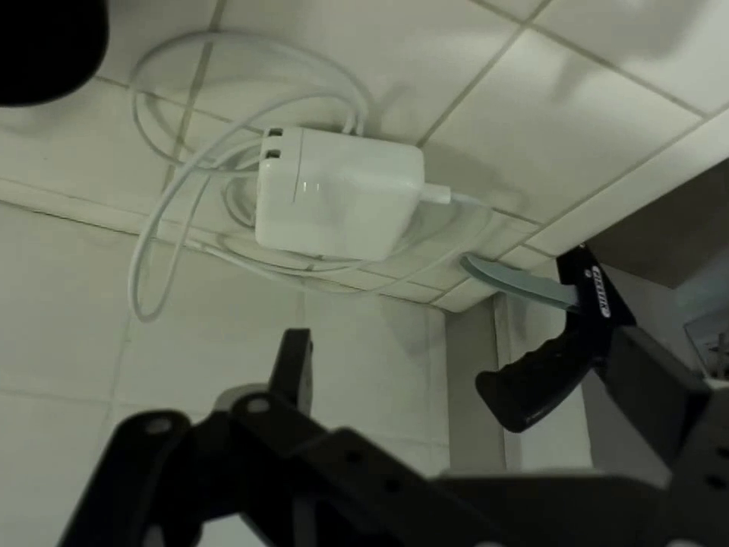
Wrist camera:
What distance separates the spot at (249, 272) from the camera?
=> 42.3 centimeters.
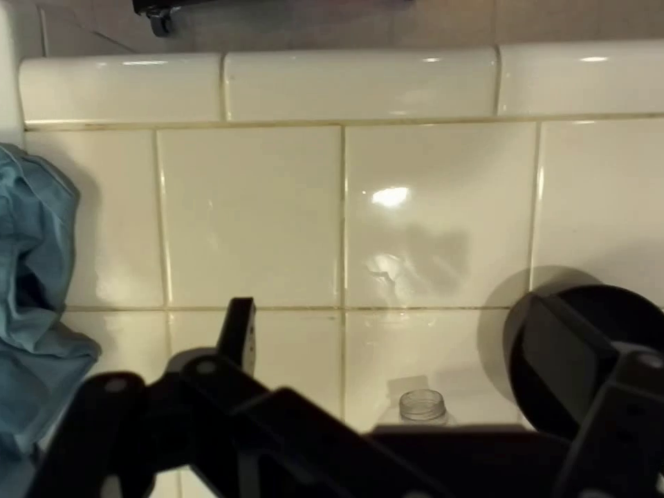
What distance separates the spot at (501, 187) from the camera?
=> 30.6 centimeters.
